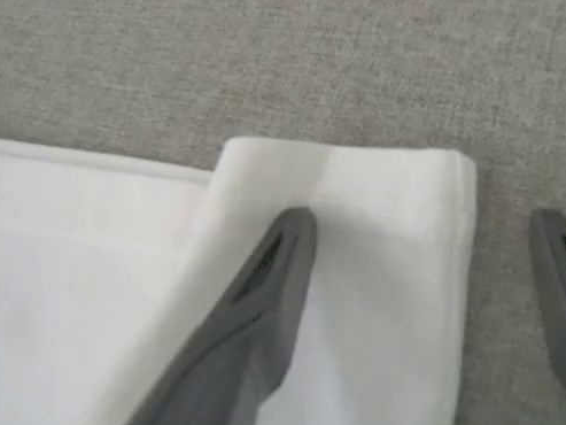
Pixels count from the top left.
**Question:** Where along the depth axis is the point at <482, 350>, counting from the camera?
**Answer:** The depth is 10.6 centimetres.

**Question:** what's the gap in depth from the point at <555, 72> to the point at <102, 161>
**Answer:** Around 6.3 centimetres deeper.

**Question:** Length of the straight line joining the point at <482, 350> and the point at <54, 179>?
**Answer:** 12.9 centimetres

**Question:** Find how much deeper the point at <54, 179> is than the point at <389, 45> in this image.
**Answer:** Something like 4.5 centimetres.

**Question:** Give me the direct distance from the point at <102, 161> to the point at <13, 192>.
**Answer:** They're about 3.1 centimetres apart.

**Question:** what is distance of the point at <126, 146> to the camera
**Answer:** 17.2 centimetres, roughly.

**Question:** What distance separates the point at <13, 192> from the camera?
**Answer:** About 18.5 centimetres from the camera.

